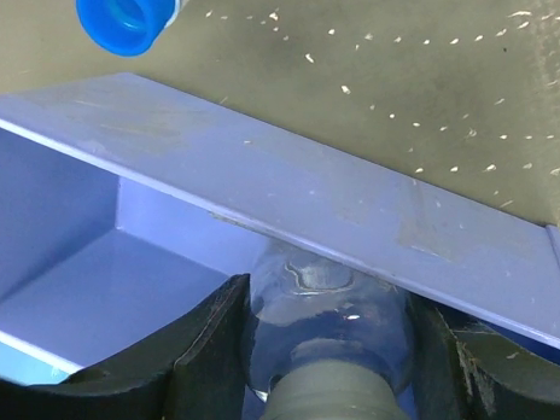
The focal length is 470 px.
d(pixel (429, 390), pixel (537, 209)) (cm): 7.9
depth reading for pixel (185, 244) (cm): 20.8
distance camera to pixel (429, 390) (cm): 11.3
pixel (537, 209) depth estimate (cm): 15.2
